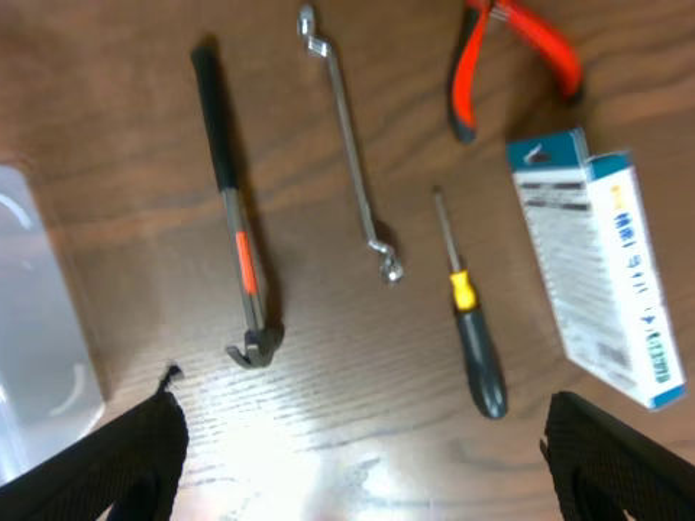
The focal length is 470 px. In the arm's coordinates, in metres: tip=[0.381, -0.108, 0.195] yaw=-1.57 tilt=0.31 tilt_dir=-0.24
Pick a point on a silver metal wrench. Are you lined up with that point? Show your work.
Silver metal wrench: pixel (319, 48)
Where the gripper would land: (338, 273)
Gap right in the picture ≈ -0.012 m
Gap up in the picture ≈ 0.133 m
Picture right, in the arm's axes = (cos(yaw), sin(yaw)) = (cos(-1.57), sin(-1.57)) = (0.001, -1.000)
Picture up, in the arm's axes = (-sin(yaw), cos(yaw)) = (1.000, 0.001)
Move = gap right × picture right + gap up × picture up = -0.012 × (0.001, -1.000) + 0.133 × (1.000, 0.001) = (0.133, 0.012) m
New position = tip + move = (0.381, -0.108) + (0.133, 0.012) = (0.514, -0.096) m
Distance to move = √(0.133² + 0.012²) = 0.134 m
Lined up (within 0.02 m)? 0.134 ≥ 0.02, so no
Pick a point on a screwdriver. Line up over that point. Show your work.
Screwdriver: pixel (484, 369)
Where the gripper would land: (338, 273)
Gap right in the picture ≈ 0.091 m
Gap up in the picture ≈ -0.058 m
Picture right, in the arm's axes = (cos(yaw), sin(yaw)) = (cos(-1.57), sin(-1.57)) = (0.001, -1.000)
Picture up, in the arm's axes = (-sin(yaw), cos(yaw)) = (1.000, 0.001)
Move = gap right × picture right + gap up × picture up = 0.091 × (0.001, -1.000) + (-0.058) × (1.000, 0.001) = (-0.058, -0.091) m
New position = tip + move = (0.381, -0.108) + (-0.058, -0.091) = (0.323, -0.199) m
Distance to move = √((-0.058)² + (-0.091)²) = 0.108 m
Lined up already (within 0.02 m)? 0.108 ≥ 0.02, so no
